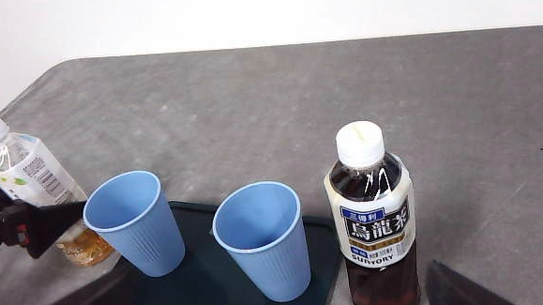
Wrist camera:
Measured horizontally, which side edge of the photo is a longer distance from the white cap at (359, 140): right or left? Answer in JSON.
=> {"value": "left"}
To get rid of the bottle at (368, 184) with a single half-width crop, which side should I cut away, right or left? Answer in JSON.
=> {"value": "right"}
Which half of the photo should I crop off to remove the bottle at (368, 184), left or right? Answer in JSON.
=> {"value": "right"}
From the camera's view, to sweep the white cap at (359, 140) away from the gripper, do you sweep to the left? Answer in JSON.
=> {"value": "no"}
